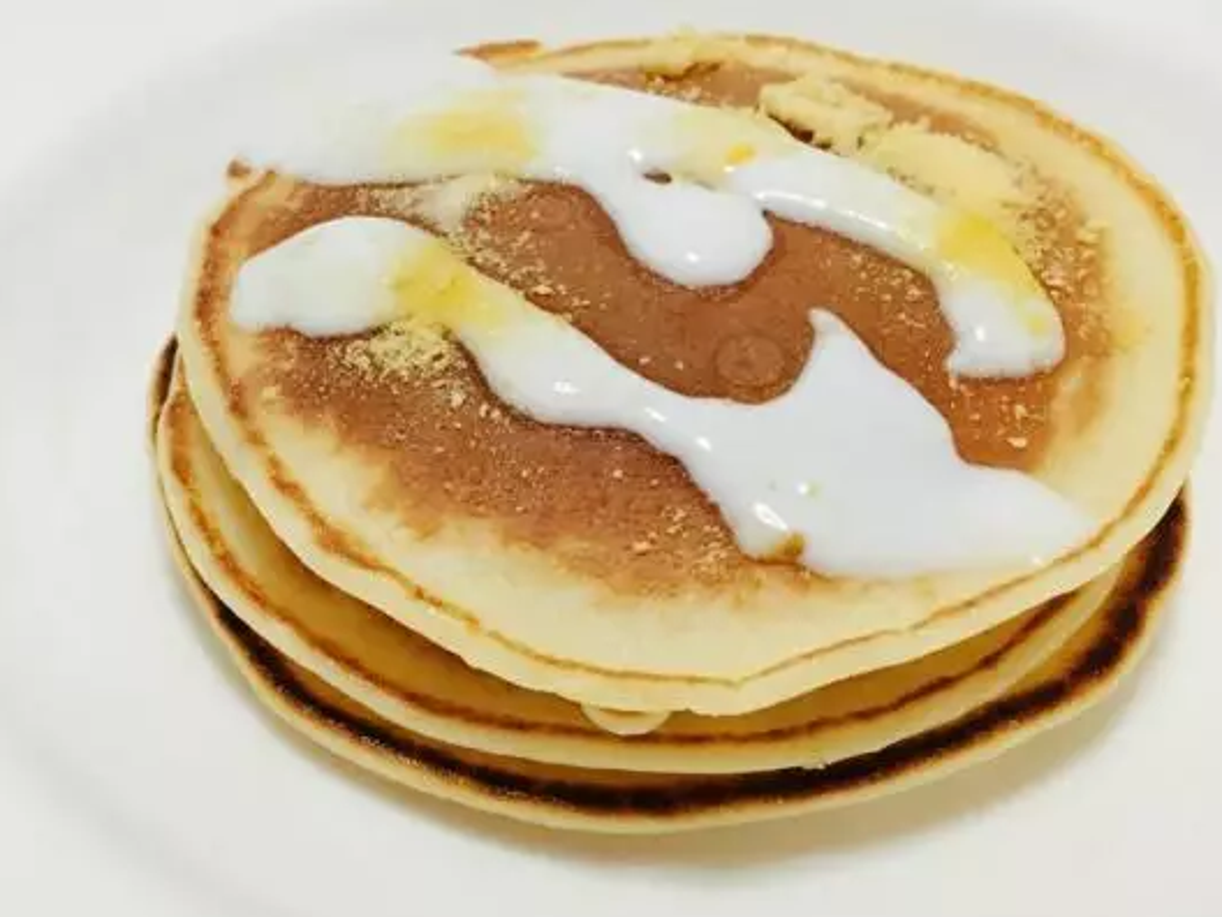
The dessert on plate at pixel (681, 424) is how far from the camera? (Unit: inches) No need to be exact.
12 in
The surface at (318, 371) is how far from the camera? (Unit: inches) No need to be exact.
13 in
The white yogurt drizzle at pixel (737, 455) is how far from the camera? (Unit: inches) No need to be exact.
12 in
The pancake at pixel (630, 510) is how far from the camera? (Unit: inches) No need to be exact.
12 in
The surface at (440, 311) is how far from the camera? (Unit: inches) No need to be exact.
13 in
The surface at (528, 276) is how far from the camera? (Unit: inches) No need to be exact.
13 in
How far away from the viewer does the surface at (730, 628) sit? (Unit: inches) No need to be exact.
11 in
need distance the surface at (318, 371) to the white yogurt drizzle at pixel (737, 455)
(Unit: inches) No need to be exact.
2 in
